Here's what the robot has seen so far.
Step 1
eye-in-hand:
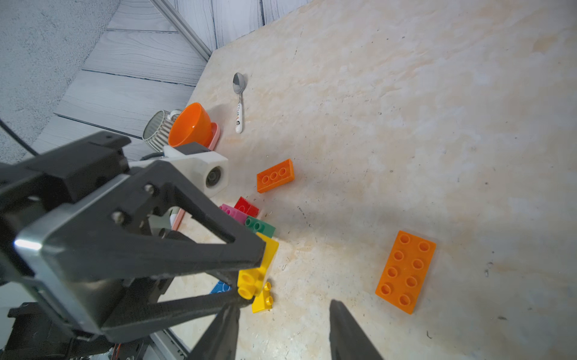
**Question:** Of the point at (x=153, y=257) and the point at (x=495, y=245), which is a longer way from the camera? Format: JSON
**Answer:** {"value": "point at (x=495, y=245)"}

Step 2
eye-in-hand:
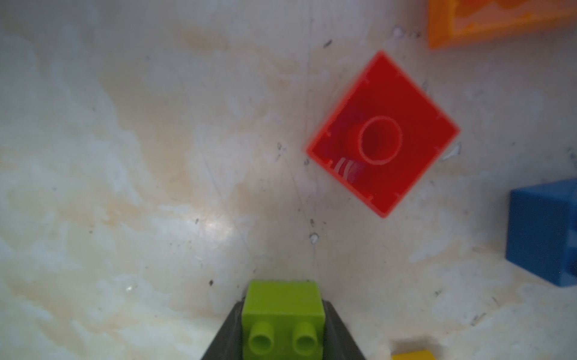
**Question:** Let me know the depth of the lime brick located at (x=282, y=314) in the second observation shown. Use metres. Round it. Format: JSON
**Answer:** {"value_m": 0.07}

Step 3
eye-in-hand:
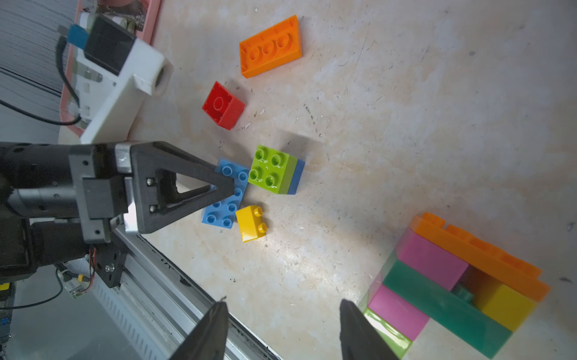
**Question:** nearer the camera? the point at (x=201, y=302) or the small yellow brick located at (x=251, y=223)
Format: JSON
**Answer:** {"value": "small yellow brick located at (x=251, y=223)"}

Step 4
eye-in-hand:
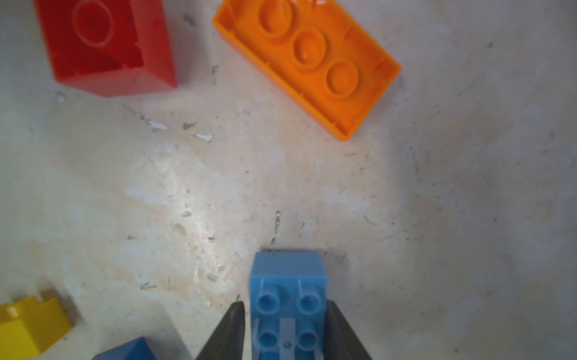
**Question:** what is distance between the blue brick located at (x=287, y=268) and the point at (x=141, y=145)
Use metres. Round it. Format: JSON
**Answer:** {"value_m": 0.08}

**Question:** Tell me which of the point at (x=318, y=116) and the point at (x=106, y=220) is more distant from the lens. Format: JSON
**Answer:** {"value": "point at (x=106, y=220)"}

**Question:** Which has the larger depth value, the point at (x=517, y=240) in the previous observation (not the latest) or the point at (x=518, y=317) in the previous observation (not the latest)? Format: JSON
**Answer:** {"value": "point at (x=517, y=240) in the previous observation (not the latest)"}

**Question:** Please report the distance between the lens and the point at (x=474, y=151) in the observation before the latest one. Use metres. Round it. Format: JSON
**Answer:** {"value_m": 0.14}

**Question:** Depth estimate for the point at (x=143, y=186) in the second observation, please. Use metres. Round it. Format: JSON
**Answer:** {"value_m": 0.09}

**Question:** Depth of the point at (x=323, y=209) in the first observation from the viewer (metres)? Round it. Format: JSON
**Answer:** {"value_m": 0.26}

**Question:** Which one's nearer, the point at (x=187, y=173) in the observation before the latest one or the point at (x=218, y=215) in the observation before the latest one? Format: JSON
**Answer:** {"value": "point at (x=187, y=173) in the observation before the latest one"}

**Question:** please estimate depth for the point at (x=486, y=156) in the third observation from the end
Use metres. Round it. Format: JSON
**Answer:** {"value_m": 0.08}

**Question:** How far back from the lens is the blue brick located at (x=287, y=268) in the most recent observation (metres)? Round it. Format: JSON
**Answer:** {"value_m": 0.08}

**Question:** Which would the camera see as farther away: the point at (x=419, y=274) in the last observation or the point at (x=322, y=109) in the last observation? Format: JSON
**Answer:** {"value": "point at (x=419, y=274) in the last observation"}

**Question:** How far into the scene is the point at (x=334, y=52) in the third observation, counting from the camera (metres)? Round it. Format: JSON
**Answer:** {"value_m": 0.18}

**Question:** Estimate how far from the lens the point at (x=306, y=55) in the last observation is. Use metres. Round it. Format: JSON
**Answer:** {"value_m": 0.08}

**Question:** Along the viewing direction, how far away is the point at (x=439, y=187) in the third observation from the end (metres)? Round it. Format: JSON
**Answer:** {"value_m": 0.08}

